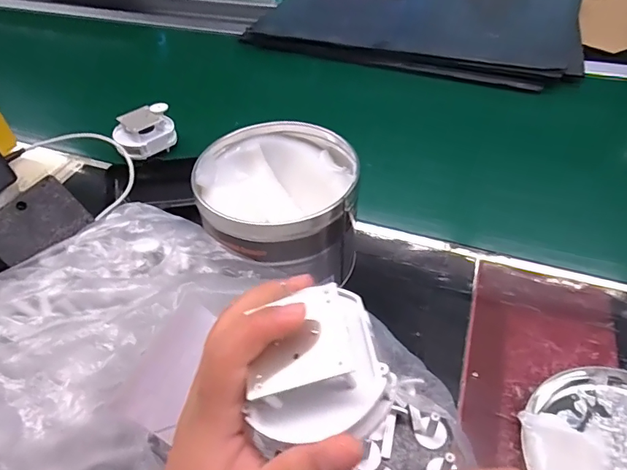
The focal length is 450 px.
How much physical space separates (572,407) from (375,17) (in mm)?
680

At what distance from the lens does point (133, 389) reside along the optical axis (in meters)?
0.25

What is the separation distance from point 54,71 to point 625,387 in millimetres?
1172

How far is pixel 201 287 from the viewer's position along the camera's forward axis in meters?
0.27

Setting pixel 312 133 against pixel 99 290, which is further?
pixel 312 133

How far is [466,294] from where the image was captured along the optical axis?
1.254 ft

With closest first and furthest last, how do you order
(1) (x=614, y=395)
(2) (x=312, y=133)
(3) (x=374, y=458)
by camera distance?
(3) (x=374, y=458), (1) (x=614, y=395), (2) (x=312, y=133)

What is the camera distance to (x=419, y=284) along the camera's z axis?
0.39 metres

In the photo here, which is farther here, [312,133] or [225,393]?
[312,133]

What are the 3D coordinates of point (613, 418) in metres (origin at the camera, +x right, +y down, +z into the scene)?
(0.198, 0.122, 0.309)

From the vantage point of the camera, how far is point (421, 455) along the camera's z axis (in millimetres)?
294

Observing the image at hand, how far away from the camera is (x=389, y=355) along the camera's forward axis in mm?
299

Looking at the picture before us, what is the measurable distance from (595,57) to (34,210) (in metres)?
0.77

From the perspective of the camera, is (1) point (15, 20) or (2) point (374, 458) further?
(1) point (15, 20)

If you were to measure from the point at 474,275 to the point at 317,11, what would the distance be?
612 mm

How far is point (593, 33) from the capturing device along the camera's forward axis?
28.30 inches

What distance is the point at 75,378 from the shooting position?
24.8cm

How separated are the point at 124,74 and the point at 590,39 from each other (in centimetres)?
97.2

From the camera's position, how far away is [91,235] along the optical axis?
13.76 inches

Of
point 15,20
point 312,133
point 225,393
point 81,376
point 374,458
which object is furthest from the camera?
point 15,20

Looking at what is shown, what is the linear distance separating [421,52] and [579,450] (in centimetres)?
59.0

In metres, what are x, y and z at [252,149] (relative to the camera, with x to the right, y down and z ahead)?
(-0.054, -0.075, 0.389)

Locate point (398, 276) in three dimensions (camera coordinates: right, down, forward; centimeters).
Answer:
(7.4, 3.6, 39.6)
